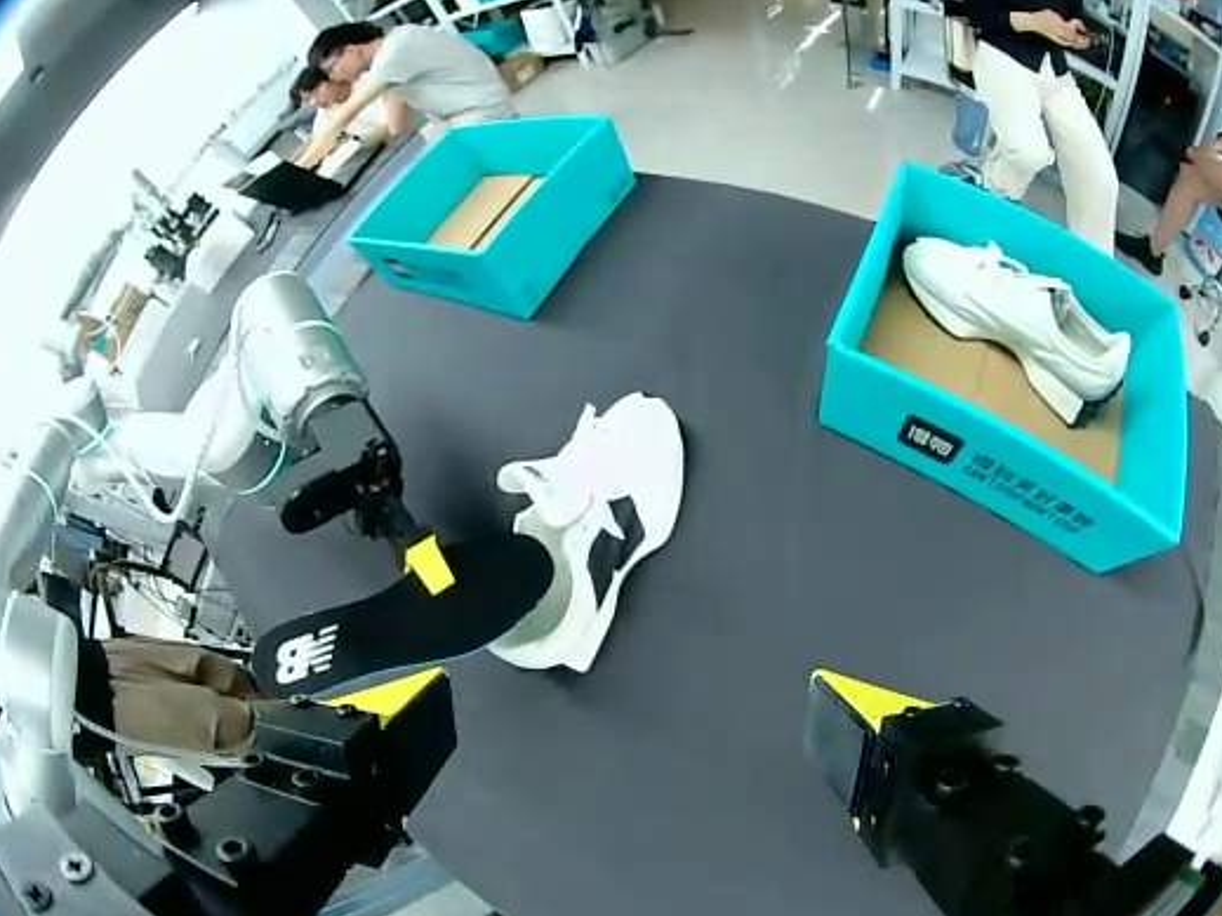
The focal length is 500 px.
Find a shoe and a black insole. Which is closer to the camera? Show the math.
Shoe: at (620, 474), depth ≈ 44.5 cm
Black insole: at (347, 648), depth ≈ 30.2 cm
Comparison: 30.2 < 44.5
Closer to the camera: black insole
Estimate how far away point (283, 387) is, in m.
0.347
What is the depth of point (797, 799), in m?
0.381
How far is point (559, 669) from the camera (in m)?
0.482
